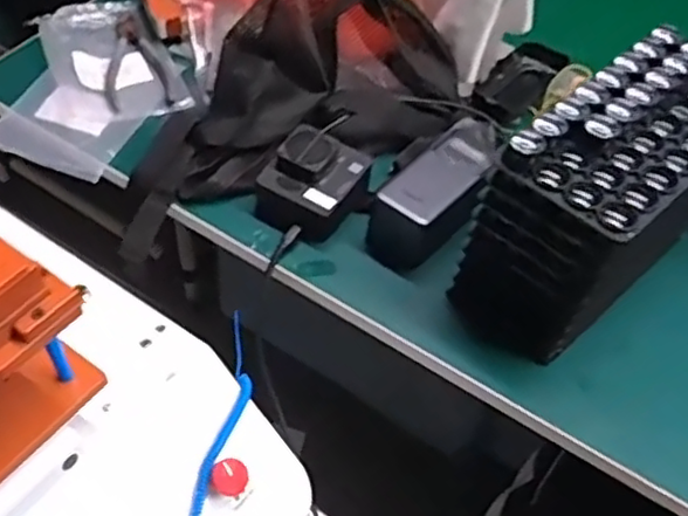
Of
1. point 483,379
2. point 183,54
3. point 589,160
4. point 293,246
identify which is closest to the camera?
point 589,160

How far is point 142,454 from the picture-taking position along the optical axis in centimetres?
50.9

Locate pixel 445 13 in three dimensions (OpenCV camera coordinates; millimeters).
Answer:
(87, -214, 708)

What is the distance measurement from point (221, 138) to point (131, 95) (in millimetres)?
123

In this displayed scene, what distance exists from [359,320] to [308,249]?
0.253ft

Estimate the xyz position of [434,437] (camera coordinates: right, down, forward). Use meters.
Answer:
(0.147, 0.300, 1.178)

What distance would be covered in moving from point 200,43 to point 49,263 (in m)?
0.282

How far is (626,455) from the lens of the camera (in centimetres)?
49.8

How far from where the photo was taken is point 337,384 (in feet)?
3.973

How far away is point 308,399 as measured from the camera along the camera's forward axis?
1.219 meters

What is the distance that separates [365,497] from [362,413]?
0.480 ft

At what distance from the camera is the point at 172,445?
1.711 ft

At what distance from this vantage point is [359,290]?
58.2 cm

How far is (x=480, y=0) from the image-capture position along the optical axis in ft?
2.207

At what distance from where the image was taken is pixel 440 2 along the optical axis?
2.327ft

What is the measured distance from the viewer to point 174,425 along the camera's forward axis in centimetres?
52.6

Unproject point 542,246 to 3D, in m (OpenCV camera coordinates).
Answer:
(0.127, -0.004, 0.492)

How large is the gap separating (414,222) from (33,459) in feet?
1.081

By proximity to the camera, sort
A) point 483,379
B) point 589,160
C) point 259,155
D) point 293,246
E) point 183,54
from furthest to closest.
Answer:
point 183,54, point 259,155, point 293,246, point 483,379, point 589,160

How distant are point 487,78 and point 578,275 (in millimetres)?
311

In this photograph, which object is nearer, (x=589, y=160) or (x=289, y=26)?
(x=589, y=160)

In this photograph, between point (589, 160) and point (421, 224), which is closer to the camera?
point (589, 160)
